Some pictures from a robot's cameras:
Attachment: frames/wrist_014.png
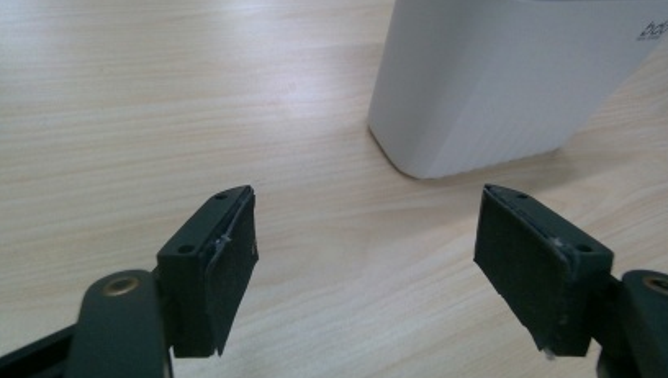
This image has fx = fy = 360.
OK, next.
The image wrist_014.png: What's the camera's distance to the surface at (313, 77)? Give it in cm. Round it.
27 centimetres
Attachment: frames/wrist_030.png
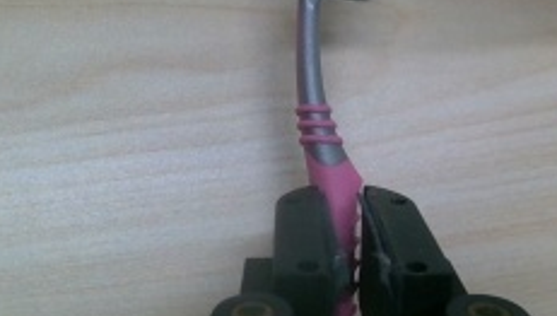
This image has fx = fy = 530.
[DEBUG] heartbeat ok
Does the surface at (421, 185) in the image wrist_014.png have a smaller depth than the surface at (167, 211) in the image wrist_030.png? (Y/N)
N
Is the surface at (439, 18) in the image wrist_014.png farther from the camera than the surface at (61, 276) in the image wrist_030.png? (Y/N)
Y
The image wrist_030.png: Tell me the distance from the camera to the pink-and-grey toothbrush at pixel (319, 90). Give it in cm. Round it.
11 centimetres
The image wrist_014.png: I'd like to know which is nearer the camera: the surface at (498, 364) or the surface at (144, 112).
the surface at (498, 364)
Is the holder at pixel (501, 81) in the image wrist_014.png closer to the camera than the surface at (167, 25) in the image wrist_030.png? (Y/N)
N
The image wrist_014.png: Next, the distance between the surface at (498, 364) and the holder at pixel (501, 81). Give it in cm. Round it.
13 centimetres
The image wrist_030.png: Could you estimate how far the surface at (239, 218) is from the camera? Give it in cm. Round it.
13 centimetres
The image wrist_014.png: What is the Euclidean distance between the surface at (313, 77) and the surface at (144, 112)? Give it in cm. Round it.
12 centimetres
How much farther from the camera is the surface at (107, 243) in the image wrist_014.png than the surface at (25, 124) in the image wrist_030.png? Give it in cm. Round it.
3 centimetres
